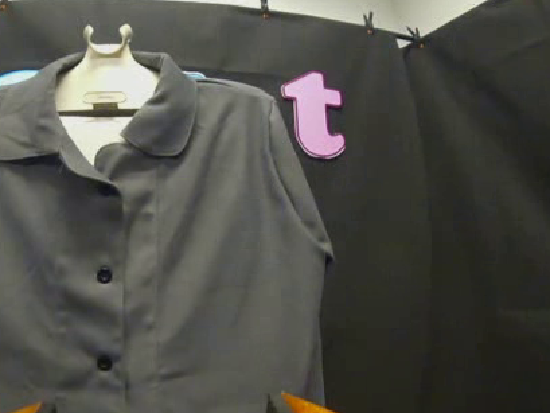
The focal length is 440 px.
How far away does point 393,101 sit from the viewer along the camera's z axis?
1300 mm

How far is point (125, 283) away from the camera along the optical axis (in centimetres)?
39.7

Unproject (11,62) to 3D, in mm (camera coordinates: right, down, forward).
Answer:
(-703, -480, 1007)

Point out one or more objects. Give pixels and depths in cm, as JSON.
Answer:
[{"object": "mannequin form", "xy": [106, 82], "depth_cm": 47.8}, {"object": "shirt", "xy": [125, 304], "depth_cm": 39.1}]

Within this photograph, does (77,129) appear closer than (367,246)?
Yes

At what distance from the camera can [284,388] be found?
0.392 meters

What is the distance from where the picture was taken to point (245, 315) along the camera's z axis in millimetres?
419

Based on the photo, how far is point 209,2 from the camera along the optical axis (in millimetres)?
1257

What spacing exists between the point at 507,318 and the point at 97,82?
3.559ft

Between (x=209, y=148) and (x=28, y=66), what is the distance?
89.0 centimetres

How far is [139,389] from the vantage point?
0.367m

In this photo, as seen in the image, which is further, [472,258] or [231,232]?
[472,258]

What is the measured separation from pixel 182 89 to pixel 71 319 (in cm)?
30.8

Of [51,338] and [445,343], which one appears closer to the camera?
[51,338]

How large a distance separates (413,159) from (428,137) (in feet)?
0.338

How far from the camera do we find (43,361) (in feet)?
1.153

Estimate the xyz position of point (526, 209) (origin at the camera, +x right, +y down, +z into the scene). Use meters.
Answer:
(0.661, -0.002, 1.009)

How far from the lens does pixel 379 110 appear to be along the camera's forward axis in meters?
1.280
